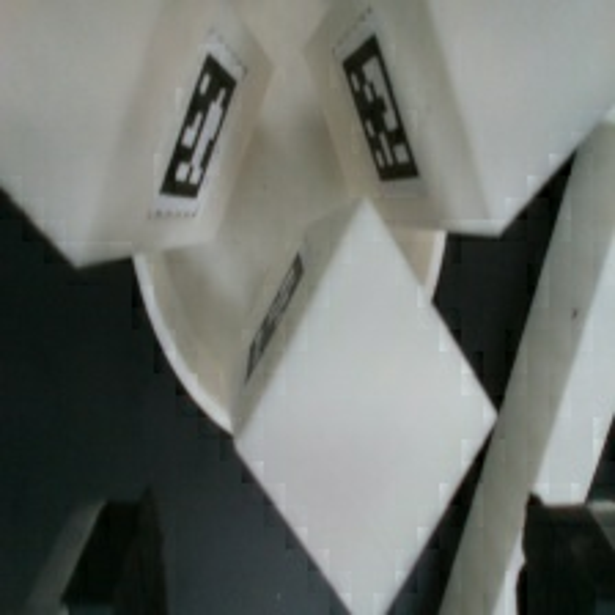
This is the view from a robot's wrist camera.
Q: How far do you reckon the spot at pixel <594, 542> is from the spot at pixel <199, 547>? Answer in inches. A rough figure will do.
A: It comes to 6 in.
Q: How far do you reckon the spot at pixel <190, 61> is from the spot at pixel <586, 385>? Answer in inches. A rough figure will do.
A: It comes to 6 in.
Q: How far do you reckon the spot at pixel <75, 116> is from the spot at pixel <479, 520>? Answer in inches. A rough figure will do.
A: It comes to 7 in.
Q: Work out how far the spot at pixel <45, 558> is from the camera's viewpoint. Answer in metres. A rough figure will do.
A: Estimated at 0.18 m.
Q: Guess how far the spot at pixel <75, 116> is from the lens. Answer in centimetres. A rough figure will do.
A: The spot at pixel <75, 116> sits about 7 cm away.
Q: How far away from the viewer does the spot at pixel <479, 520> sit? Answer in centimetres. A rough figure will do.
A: Roughly 18 cm from the viewpoint.
